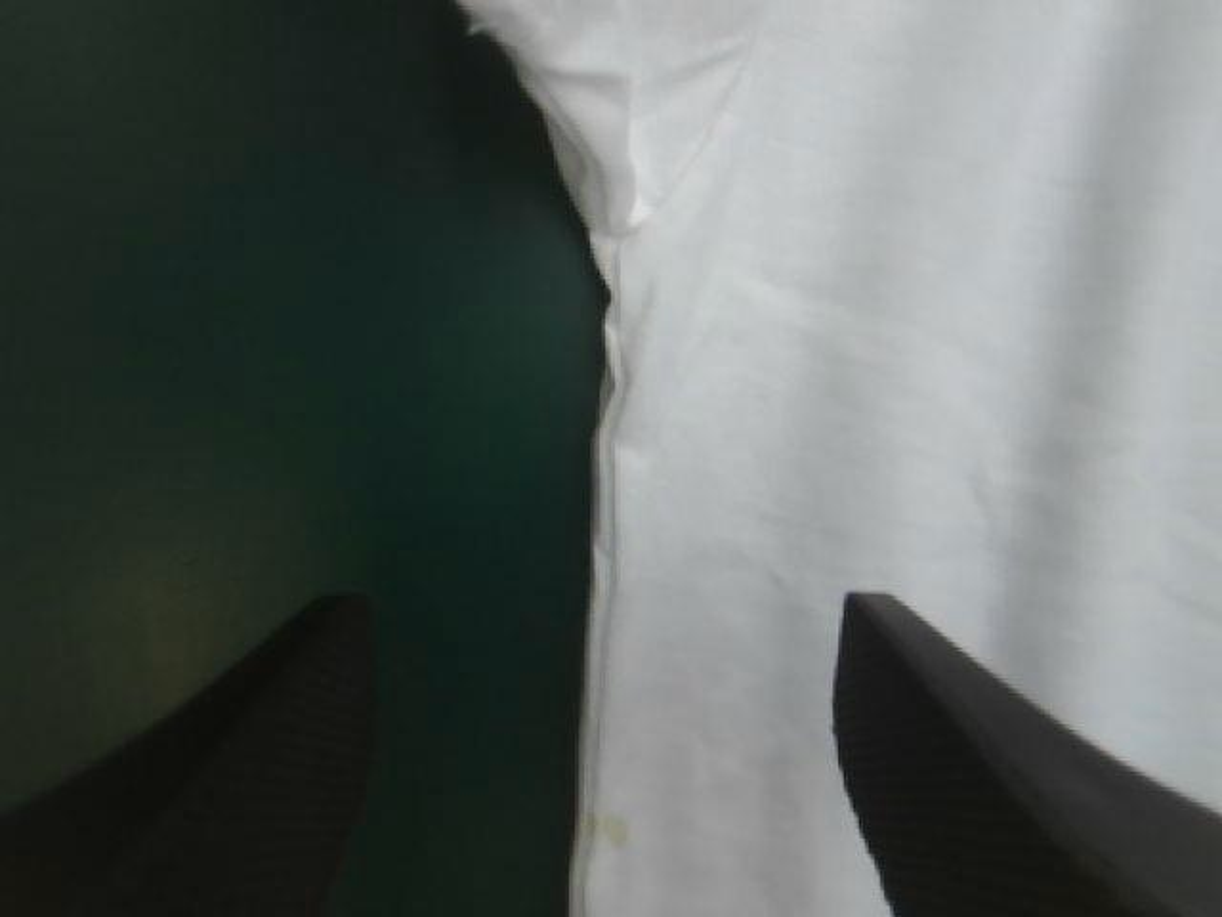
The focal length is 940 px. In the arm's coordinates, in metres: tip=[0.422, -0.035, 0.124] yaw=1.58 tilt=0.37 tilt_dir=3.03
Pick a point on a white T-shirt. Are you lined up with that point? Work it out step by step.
White T-shirt: pixel (905, 237)
Spot straight below the gripper: (603, 602)
Offset right in the picture ≈ 0.054 m
Offset up in the picture ≈ 0.060 m
Picture right, in the arm's axes = (cos(yaw), sin(yaw)) = (cos(1.58), sin(1.58)) = (-0.009, 1.000)
Picture up, in the arm's axes = (-sin(yaw), cos(yaw)) = (-1.000, -0.009)
Move = offset right * picture right + offset up * picture up = 0.054 * (-0.009, 1.000) + 0.060 * (-1.000, -0.009) = (-0.060, 0.053) m
Target = tip + move = (0.422, -0.035) + (-0.060, 0.053) = (0.362, 0.018) m
Distance to move = sqrt((-0.060)^2 + 0.053^2) = 0.080 m
Lined up (within 0.02 m)? 0.080 >= 0.02, so no
